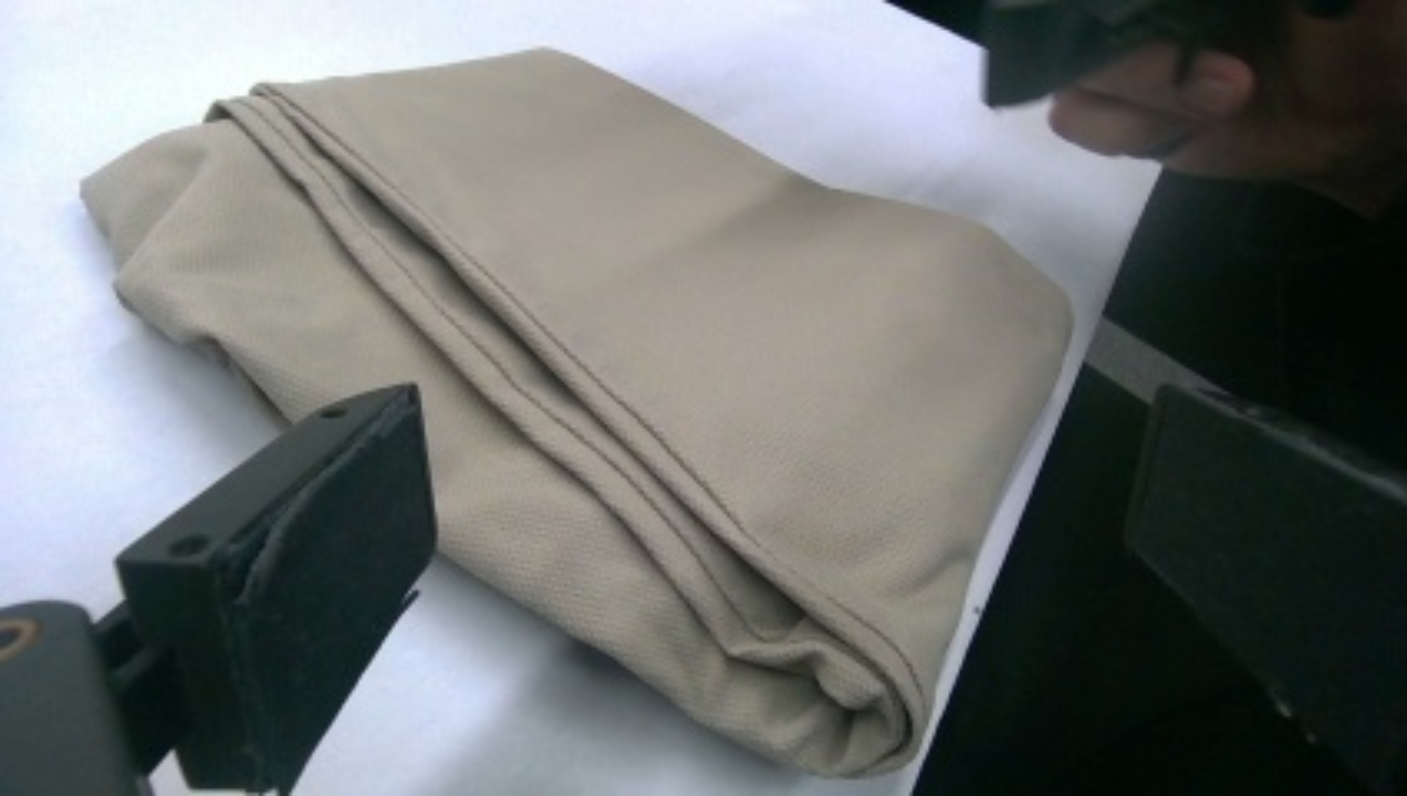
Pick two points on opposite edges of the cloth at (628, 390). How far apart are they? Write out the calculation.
Physical span: about 24.4 cm
Edges: (99, 172), (983, 536)
Span in pixels = sqrt((983 - 99)^2 + (536 - 172)^2) = 956 px
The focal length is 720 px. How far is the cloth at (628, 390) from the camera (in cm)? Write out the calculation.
Distance = focal length * physical span / span in pixels = 720 * 24.4 / 956 = 18.4 cm
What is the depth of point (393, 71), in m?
0.255
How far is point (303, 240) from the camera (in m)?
0.180
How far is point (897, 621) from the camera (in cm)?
14.3
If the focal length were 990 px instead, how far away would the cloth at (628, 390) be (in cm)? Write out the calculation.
Distance = focal length * physical span / span in pixels = 990 * 24.4 / 956 = 25.3 cm
